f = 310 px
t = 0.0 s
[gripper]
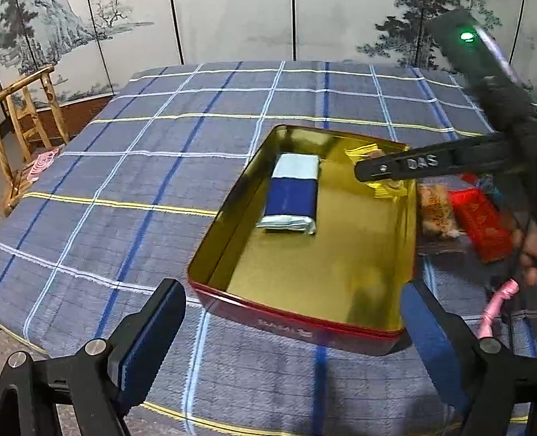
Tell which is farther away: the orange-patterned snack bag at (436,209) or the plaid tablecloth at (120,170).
the plaid tablecloth
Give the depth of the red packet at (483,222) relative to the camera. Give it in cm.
about 28.9 cm
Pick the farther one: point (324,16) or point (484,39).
point (324,16)
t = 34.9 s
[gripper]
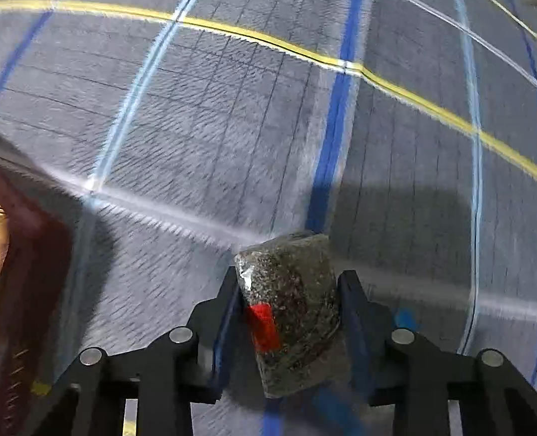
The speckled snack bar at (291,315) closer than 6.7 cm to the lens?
no
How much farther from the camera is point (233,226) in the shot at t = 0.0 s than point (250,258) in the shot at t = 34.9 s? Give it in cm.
21.3 cm
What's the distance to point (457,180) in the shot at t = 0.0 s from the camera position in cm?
about 35.5 cm
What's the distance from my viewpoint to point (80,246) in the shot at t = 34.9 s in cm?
about 12.4 cm
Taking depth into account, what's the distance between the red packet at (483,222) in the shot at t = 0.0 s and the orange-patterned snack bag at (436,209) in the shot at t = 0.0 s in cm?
about 6.5 cm
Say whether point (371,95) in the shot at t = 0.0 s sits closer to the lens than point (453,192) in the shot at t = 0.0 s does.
no
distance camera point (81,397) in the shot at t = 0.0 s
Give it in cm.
about 5.7 cm
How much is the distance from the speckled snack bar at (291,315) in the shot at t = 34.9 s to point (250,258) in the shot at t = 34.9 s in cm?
about 2.5 cm
